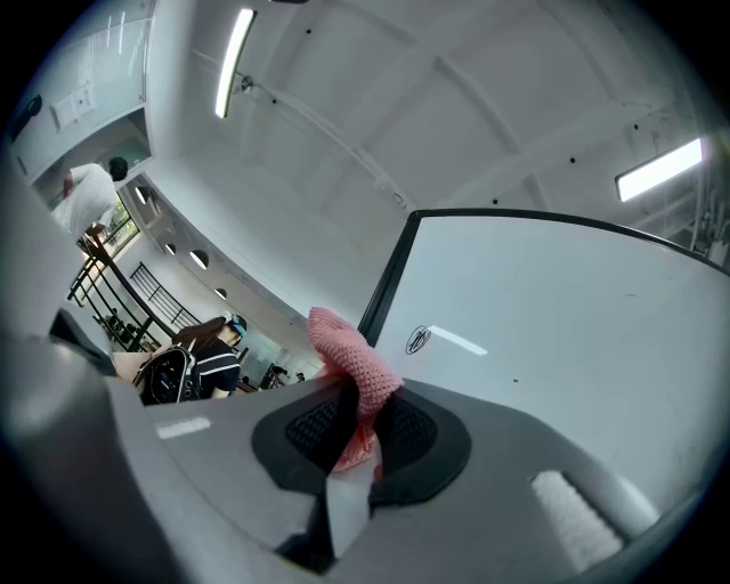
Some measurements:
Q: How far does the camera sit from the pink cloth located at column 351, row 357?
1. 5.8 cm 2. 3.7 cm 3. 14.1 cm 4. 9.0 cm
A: 4.
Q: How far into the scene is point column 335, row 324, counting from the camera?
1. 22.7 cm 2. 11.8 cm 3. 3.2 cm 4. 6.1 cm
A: 2.
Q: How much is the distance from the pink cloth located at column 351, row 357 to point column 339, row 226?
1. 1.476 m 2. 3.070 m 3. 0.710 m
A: 2.
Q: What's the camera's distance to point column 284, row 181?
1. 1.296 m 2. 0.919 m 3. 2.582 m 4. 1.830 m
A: 3.
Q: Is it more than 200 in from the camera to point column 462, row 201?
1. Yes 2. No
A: 2.
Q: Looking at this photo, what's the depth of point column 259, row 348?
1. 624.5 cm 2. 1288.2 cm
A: 1.
